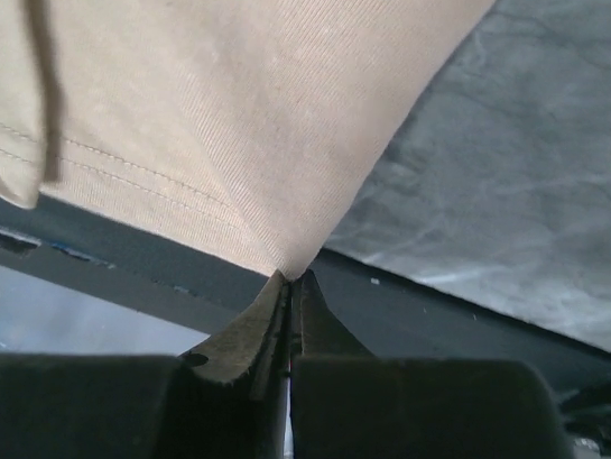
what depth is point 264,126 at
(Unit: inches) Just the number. 4
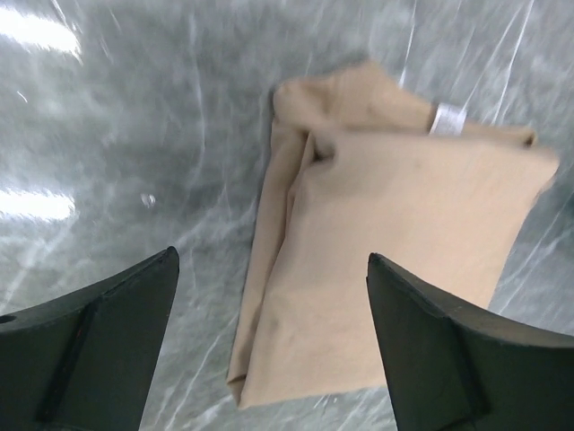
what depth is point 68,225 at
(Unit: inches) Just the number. 7
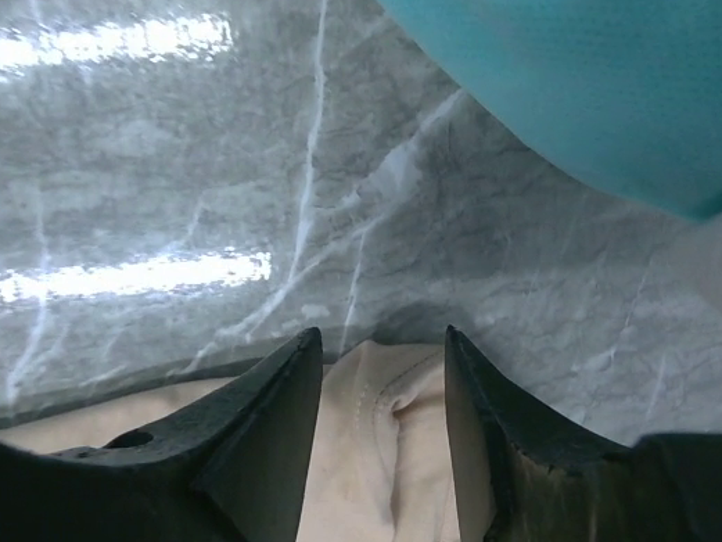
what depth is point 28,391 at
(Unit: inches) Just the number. 8
